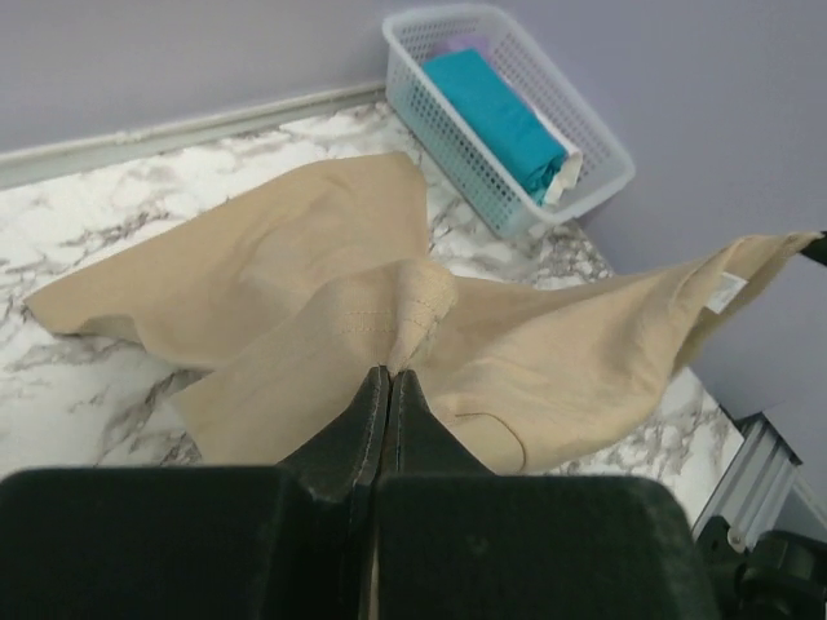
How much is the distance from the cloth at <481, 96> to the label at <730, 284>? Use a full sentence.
The 3D distance between the cloth at <481, 96> and the label at <730, 284> comes to 39.4 cm.
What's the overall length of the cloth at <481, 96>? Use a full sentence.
The real-world length of the cloth at <481, 96> comes to approximately 21.0 cm.
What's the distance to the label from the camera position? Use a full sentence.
The camera sees the label at a depth of 35.7 cm.
